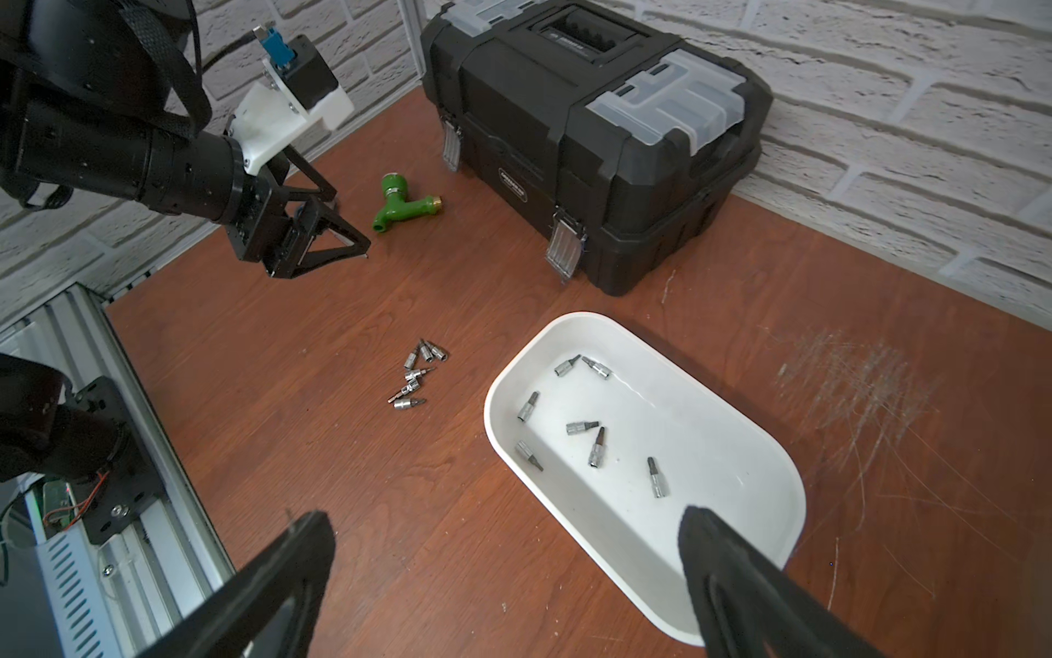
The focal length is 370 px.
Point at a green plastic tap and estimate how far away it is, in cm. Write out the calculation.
Position in the image: (400, 209)
Edges: (386, 202), (437, 213)
Size in pixels = √((437 - 386)² + (213 - 202)²) = 52 px
Actual size ≈ 7.7 cm
Depth = focal length × actual size / size in pixels = 370 × 7.7 / 52 = 54.8 cm
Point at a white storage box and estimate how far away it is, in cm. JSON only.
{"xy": [729, 469], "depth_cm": 34.6}
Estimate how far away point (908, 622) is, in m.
0.287
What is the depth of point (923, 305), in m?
0.407
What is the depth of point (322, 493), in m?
0.383
